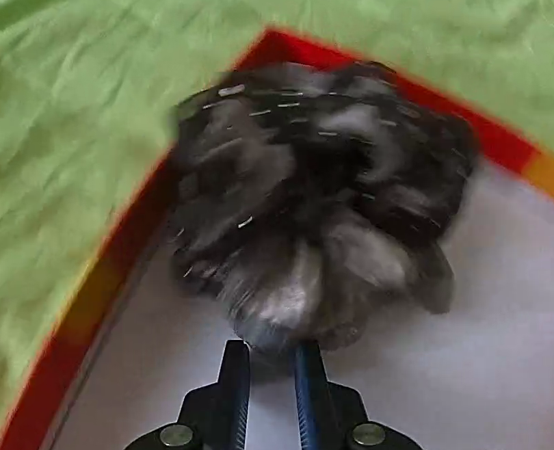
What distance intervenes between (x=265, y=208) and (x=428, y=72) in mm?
142

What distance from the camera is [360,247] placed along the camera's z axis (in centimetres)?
10.6

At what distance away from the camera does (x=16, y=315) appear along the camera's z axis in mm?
122

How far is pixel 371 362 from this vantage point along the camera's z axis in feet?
0.420

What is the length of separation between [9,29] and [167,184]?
0.453 feet

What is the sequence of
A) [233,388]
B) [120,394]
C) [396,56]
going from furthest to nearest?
1. [396,56]
2. [120,394]
3. [233,388]

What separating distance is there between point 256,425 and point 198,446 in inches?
2.06

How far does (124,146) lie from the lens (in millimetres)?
155

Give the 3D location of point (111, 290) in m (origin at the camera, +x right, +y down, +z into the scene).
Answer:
(-0.051, 0.020, 0.120)

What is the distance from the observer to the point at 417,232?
11.0 cm

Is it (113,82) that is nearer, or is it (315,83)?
(315,83)

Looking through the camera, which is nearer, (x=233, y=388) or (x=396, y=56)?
(x=233, y=388)

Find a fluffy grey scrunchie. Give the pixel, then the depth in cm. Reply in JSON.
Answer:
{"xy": [318, 184], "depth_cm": 10.6}

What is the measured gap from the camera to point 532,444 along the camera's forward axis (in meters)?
0.119

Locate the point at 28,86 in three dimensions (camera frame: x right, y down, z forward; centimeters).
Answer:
(-11.2, -6.4, 15.9)

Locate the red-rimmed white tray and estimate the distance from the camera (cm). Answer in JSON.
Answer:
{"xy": [550, 178], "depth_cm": 15.5}

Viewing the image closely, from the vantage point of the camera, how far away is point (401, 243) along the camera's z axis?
0.356 feet

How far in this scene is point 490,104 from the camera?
194 mm

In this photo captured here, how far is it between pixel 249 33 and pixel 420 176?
4.78 inches
